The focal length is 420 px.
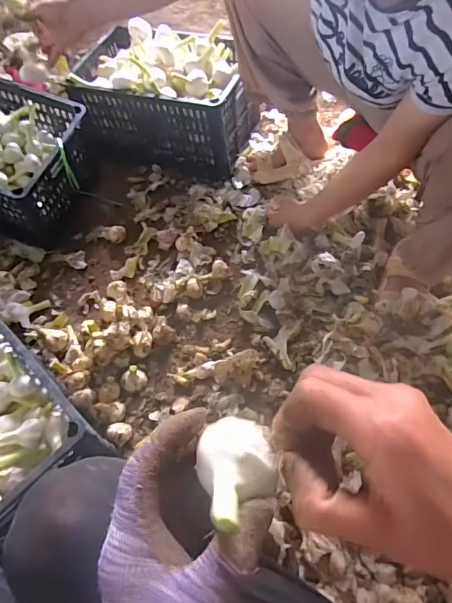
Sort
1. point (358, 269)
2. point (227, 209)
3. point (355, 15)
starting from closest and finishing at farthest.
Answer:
point (355, 15)
point (358, 269)
point (227, 209)

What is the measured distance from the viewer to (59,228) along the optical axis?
1.071 meters

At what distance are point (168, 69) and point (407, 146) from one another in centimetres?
64.9

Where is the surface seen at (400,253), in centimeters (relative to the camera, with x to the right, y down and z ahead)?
(32.2, -8.8, 76.5)

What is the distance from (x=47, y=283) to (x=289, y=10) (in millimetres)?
809

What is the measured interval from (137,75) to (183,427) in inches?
40.64

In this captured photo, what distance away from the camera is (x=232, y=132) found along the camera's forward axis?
1.105m

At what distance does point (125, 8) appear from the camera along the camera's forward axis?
79.5 cm

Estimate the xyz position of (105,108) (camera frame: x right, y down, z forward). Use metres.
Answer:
(-0.310, -0.497, 1.102)

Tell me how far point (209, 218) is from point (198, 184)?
0.499 ft

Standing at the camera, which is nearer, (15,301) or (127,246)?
(15,301)

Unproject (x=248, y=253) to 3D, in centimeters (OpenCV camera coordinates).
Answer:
(5.4, -11.5, 100.3)

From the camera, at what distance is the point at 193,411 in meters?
0.253

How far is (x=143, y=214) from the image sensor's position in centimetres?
109.3

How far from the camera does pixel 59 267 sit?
1071 millimetres

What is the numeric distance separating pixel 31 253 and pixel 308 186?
2.317 feet

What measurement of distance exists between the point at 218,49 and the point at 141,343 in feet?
2.505

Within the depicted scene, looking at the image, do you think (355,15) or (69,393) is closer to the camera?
(355,15)

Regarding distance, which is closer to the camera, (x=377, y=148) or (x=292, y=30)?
(x=377, y=148)

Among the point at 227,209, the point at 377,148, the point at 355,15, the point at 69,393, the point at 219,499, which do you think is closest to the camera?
the point at 219,499

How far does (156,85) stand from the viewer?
993 millimetres

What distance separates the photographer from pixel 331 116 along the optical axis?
123.8 centimetres

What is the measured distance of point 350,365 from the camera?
2.645 ft
